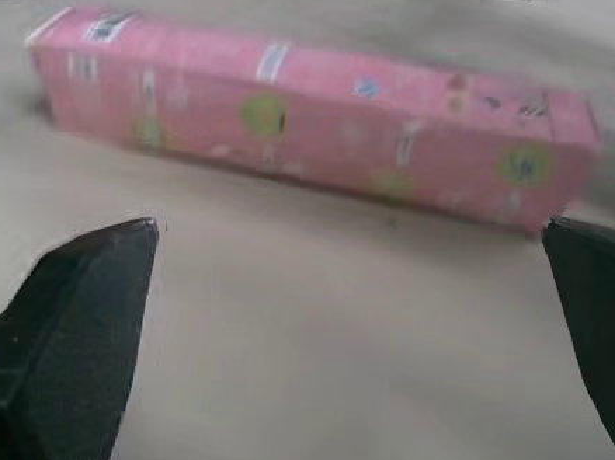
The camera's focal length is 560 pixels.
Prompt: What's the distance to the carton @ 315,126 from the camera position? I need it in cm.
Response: The z-distance from the camera to the carton @ 315,126 is 25.3 cm.

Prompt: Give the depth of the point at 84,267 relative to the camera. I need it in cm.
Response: The depth of the point at 84,267 is 7.2 cm.

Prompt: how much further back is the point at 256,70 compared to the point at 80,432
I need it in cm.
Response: Behind the point at 80,432, at a greater camera distance, sits the point at 256,70, by 18.1 cm.

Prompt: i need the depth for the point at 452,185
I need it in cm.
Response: The distance between the lens and the point at 452,185 is 25.5 cm.

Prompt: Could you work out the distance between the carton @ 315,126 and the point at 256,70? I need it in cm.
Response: distance from the carton @ 315,126 to the point at 256,70 is roughly 3.7 cm

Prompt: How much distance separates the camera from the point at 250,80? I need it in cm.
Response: The camera is separated from the point at 250,80 by 24.6 cm.

